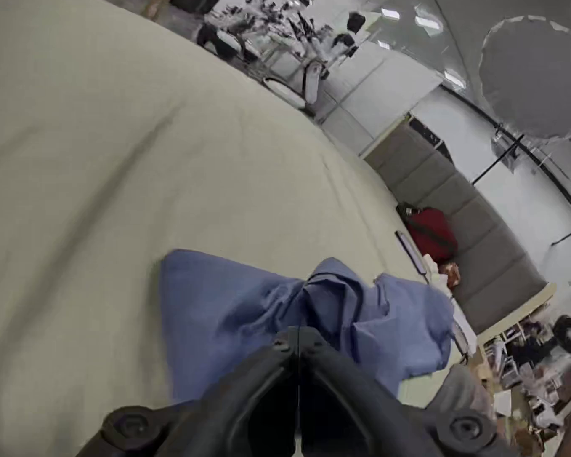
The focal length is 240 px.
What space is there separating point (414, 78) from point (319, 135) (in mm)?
2514

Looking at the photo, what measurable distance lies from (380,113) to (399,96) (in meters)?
0.338

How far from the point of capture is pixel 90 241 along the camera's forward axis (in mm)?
124

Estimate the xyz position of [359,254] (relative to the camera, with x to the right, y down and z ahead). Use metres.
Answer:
(0.129, 0.045, 0.403)

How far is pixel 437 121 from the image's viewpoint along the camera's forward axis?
607.3cm

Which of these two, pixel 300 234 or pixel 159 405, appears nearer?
pixel 159 405

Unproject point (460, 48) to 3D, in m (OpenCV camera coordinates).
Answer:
(5.535, -5.834, 4.775)

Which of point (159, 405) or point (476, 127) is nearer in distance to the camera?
point (159, 405)

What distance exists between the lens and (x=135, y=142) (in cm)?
20.7

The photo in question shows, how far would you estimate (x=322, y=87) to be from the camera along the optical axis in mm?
3570

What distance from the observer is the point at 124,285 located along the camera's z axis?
0.414 ft

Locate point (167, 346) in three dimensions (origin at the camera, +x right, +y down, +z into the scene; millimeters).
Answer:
(-70, 69, 120)

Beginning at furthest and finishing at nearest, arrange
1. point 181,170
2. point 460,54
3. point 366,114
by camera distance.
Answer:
point 460,54 > point 366,114 > point 181,170

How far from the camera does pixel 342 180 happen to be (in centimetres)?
65.8

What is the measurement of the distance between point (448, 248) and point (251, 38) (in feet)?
16.073

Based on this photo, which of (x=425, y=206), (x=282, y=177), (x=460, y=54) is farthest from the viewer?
(x=460, y=54)

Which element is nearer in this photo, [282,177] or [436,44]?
[282,177]

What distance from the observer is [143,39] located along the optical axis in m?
0.414

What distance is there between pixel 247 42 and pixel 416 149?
13.967 ft

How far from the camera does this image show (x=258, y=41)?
3.706m

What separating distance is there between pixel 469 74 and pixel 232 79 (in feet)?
30.870

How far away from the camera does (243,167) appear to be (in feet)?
1.070

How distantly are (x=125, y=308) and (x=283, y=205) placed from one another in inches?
9.69
